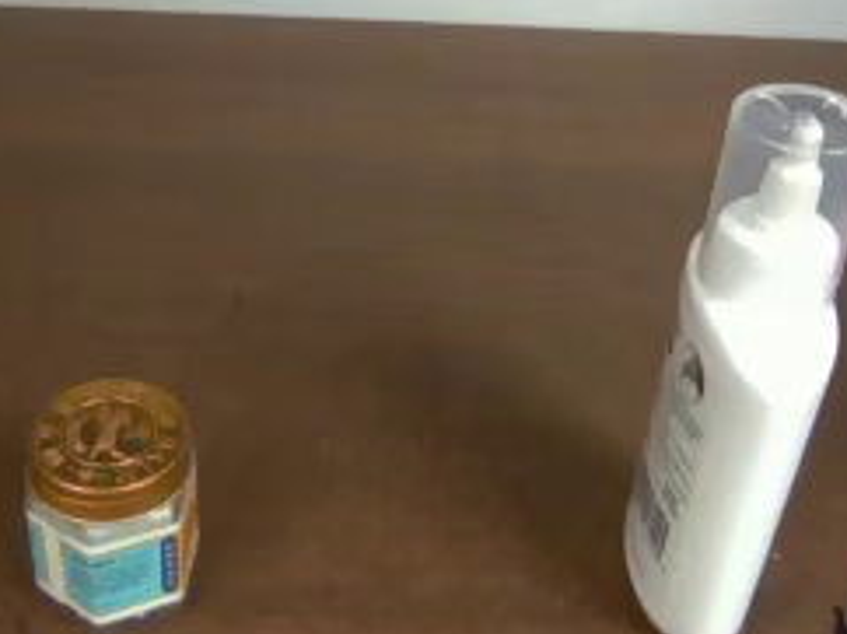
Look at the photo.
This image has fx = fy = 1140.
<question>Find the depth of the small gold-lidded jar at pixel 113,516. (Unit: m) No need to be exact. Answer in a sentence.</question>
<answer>The distance between the lens and the small gold-lidded jar at pixel 113,516 is 0.27 metres.</answer>
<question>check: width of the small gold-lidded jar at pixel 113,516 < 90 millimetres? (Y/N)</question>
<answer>Y</answer>
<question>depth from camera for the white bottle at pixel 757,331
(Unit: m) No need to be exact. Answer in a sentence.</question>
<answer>Looking through the camera, the white bottle at pixel 757,331 is about 0.24 metres away.</answer>
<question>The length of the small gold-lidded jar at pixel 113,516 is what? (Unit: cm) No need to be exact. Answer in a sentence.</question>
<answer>The length of the small gold-lidded jar at pixel 113,516 is about 6 centimetres.</answer>
